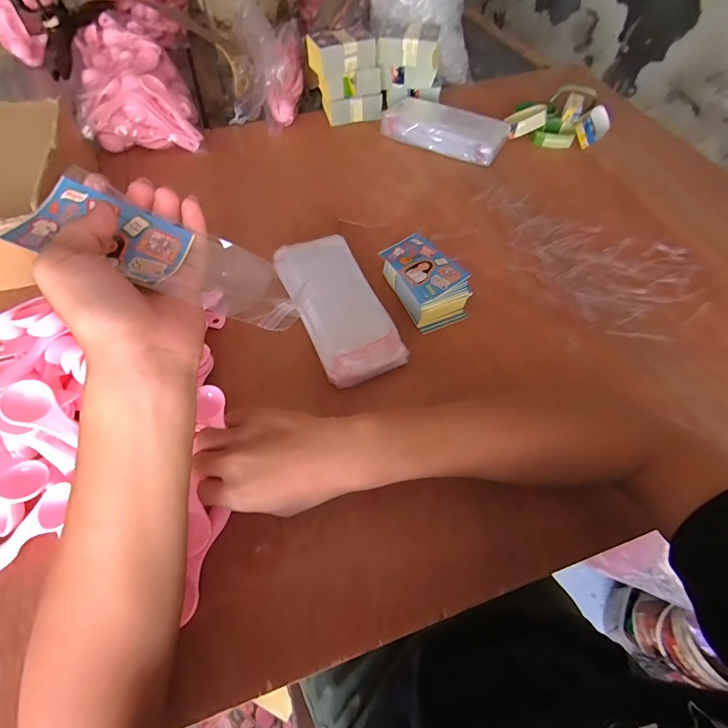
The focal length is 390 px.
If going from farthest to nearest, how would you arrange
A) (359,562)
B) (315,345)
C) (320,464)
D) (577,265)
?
(577,265), (315,345), (359,562), (320,464)

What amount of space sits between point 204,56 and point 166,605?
3.605ft

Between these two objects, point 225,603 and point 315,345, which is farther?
point 315,345

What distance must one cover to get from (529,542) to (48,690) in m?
0.33

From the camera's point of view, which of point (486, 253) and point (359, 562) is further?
point (486, 253)

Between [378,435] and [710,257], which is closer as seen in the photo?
[378,435]

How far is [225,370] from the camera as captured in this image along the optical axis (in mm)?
420

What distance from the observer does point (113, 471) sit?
0.690ft

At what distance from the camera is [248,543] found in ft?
1.10

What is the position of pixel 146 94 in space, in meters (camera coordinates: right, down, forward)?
(-0.342, -0.424, 0.614)

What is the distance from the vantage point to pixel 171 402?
217 mm

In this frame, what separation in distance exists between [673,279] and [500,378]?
0.29 metres

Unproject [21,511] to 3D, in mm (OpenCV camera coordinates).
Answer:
(-287, 123, 327)

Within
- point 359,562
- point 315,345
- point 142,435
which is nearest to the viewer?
point 142,435

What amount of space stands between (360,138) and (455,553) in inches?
25.61

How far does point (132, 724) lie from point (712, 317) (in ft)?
2.10

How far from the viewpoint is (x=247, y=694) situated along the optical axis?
28.1cm

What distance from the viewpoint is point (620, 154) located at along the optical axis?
62.8cm

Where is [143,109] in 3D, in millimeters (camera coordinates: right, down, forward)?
(-344, -397, 609)

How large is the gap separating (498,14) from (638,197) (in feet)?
6.16

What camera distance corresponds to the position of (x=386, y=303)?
47.5 cm

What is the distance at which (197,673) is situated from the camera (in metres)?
0.28

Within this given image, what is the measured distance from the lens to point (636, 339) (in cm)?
45.0
